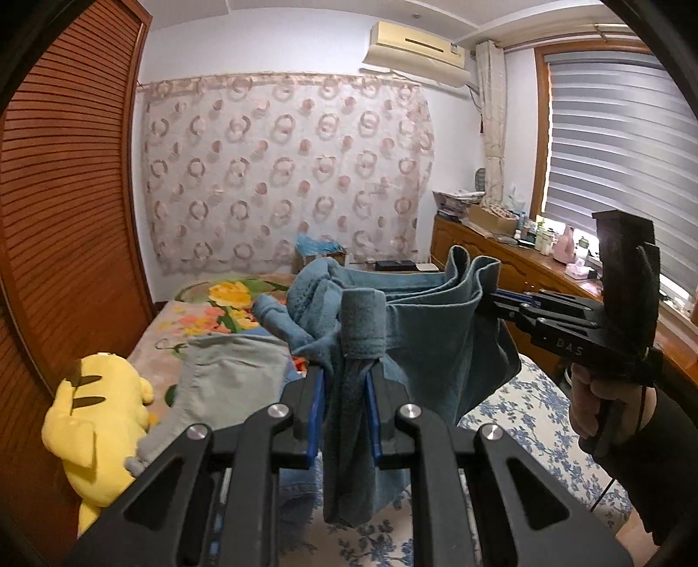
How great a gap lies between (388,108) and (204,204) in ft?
5.139

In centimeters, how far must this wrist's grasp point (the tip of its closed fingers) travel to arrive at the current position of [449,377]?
8.2

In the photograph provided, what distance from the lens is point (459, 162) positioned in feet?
6.694

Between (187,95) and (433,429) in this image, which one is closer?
(433,429)

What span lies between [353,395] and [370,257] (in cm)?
213.2

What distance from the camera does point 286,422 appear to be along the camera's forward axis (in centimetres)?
7.2

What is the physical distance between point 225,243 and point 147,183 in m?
0.821

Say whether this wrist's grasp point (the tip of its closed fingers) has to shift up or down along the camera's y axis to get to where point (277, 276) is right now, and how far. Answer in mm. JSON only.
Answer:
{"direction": "up", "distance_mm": 106}

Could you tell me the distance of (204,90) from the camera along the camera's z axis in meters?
1.314

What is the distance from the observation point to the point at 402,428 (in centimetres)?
7.1

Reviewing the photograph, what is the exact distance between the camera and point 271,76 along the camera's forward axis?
55.34 inches

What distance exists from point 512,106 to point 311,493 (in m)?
2.497

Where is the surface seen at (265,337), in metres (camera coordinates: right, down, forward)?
(-0.104, 0.061, 0.329)

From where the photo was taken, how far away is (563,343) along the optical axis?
0.122m

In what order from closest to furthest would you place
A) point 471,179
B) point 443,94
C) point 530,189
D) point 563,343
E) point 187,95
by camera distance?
point 563,343
point 187,95
point 530,189
point 443,94
point 471,179

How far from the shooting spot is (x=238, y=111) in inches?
57.96

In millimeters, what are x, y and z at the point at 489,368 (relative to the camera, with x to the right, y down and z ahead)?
(120, 66, 195)

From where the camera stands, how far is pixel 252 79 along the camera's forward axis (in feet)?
4.533

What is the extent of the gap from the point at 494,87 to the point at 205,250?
263.9cm

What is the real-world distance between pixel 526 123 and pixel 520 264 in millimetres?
1160

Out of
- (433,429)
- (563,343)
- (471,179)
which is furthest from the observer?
(471,179)

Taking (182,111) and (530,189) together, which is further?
(530,189)

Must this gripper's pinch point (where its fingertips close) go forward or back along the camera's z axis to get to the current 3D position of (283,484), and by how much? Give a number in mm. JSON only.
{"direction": "forward", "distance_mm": 53}

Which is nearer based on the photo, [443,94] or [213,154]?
[213,154]

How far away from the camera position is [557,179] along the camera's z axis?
136.0 cm

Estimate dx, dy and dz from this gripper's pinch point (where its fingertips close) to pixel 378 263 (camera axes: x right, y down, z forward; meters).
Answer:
(0.259, -0.253, 2.045)

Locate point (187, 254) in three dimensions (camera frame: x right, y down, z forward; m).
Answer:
(-1.230, -0.272, 1.811)
